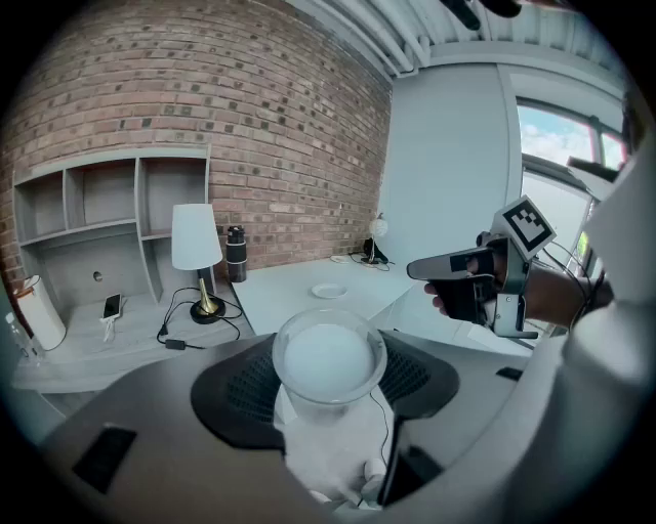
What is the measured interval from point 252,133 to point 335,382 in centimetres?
89.0

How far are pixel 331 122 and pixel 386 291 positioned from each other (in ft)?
3.596

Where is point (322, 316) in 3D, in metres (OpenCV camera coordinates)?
(-0.004, 0.035, 0.092)

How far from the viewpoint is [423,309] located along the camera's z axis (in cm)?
123.0

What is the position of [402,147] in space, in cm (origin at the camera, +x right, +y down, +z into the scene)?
(68.2, -103.6, 116.2)

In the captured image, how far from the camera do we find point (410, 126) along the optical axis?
105.8cm

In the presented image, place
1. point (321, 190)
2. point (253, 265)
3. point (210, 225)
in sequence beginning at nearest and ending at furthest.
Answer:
1. point (210, 225)
2. point (253, 265)
3. point (321, 190)

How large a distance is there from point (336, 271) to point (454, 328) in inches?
45.12

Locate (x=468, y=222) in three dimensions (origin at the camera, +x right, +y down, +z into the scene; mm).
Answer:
(1070, -286, 923)

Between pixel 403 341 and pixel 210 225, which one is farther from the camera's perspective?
pixel 210 225

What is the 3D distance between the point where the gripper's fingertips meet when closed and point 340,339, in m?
0.025

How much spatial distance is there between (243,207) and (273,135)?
392mm

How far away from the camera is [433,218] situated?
110.8 centimetres

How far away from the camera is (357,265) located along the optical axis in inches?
44.59

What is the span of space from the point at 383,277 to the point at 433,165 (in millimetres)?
1042

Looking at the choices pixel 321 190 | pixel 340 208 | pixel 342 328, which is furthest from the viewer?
pixel 340 208

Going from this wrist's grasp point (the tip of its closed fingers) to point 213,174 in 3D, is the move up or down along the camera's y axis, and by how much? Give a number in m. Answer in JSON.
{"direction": "up", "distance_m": 0.422}

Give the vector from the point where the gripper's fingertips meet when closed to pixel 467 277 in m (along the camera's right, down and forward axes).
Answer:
(0.151, -0.033, 0.031)

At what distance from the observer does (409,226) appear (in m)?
1.253

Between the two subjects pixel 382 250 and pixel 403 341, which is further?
pixel 382 250

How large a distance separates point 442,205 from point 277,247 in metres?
1.276

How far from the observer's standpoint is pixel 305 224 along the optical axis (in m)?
0.952

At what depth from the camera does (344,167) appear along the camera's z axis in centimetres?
99.7

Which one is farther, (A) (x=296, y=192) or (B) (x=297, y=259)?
(B) (x=297, y=259)

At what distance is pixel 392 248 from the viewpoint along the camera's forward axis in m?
1.385

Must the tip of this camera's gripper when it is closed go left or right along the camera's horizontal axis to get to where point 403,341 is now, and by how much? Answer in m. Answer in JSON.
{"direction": "right", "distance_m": 0.030}

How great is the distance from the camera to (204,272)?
0.556 metres
